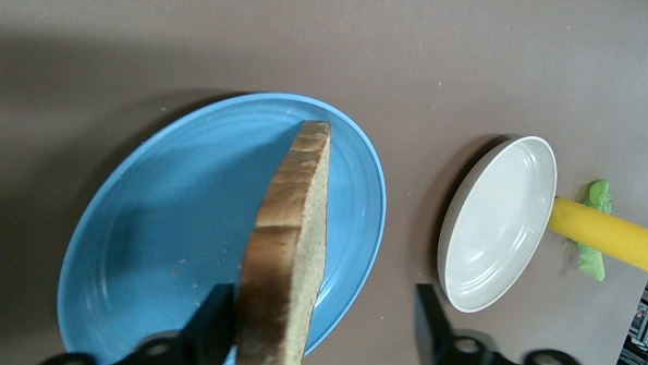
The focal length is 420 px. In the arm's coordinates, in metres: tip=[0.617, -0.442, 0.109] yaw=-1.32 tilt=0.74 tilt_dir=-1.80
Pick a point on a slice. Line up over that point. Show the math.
Slice: at (286, 263)
Where the gripper would land: (302, 279)
Offset right in the picture ~ -0.017 m
Offset up in the picture ~ 0.029 m
Picture right, in the arm's axes = (cos(yaw), sin(yaw)) = (cos(-1.32), sin(-1.32)) = (0.248, -0.969)
Picture up, in the arm's axes = (-sin(yaw), cos(yaw)) = (0.969, 0.248)
Move = offset right * picture right + offset up * picture up = -0.017 * (0.248, -0.969) + 0.029 * (0.969, 0.248) = (0.024, 0.024) m
Target = tip + move = (0.617, -0.442) + (0.024, 0.024) = (0.641, -0.418) m
Length of the move = sqrt(0.024**2 + 0.024**2) = 0.034 m
Lined up already (within 0.02 m)? 0.034 >= 0.02, so no
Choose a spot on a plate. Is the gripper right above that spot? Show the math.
Plate: at (142, 234)
Where the gripper would land: (302, 279)
Offset right in the picture ~ -0.042 m
Offset up in the picture ~ -0.010 m (measured parallel to the ground, though from here the point appears above the landing spot)
Picture right, in the arm's axes = (cos(yaw), sin(yaw)) = (cos(-1.32), sin(-1.32)) = (0.248, -0.969)
Picture up, in the arm's axes = (-sin(yaw), cos(yaw)) = (0.969, 0.248)
Move = offset right * picture right + offset up * picture up = -0.042 * (0.248, -0.969) + (-0.010) * (0.969, 0.248) = (-0.020, 0.038) m
Target = tip + move = (0.617, -0.442) + (-0.020, 0.038) = (0.597, -0.404) m
Length of the move = sqrt((-0.020)**2 + 0.038**2) = 0.043 m
Lined up (within 0.02 m)? 0.043 >= 0.02, so no
